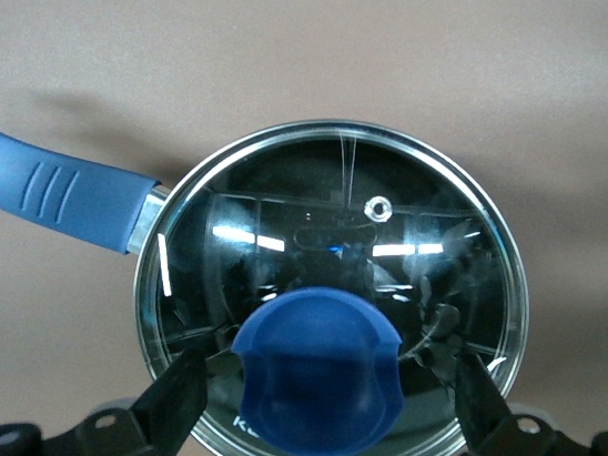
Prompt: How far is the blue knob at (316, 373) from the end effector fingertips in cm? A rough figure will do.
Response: 2 cm

